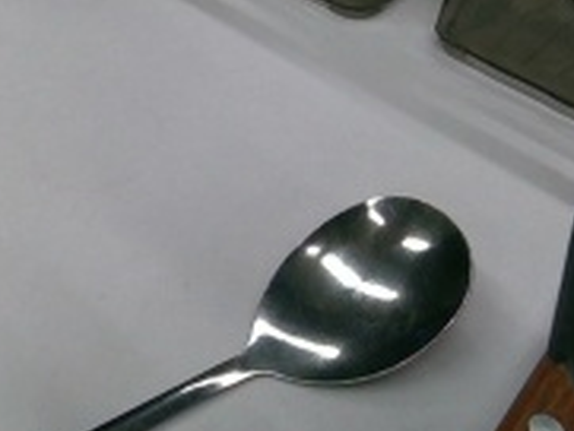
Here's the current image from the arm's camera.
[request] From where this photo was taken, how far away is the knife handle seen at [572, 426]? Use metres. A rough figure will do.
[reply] About 0.14 metres
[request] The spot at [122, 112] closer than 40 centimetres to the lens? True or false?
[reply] True
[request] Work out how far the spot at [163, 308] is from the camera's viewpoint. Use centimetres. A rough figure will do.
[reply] About 16 centimetres
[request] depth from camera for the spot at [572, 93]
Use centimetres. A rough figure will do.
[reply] About 21 centimetres
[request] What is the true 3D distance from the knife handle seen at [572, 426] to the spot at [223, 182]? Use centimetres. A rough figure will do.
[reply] About 10 centimetres
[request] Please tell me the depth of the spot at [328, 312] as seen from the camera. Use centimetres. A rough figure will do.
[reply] About 15 centimetres
